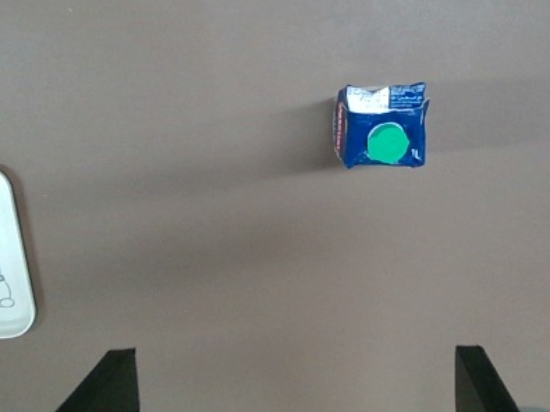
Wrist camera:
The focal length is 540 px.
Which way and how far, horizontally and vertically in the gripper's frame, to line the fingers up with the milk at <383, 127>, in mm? It's 53 millimeters right and 55 millimeters up.
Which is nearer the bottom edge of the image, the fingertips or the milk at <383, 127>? The fingertips are closer to the bottom edge than the milk at <383, 127>.
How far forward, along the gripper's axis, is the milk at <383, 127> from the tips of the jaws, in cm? 26.4 centimeters along the approach axis.
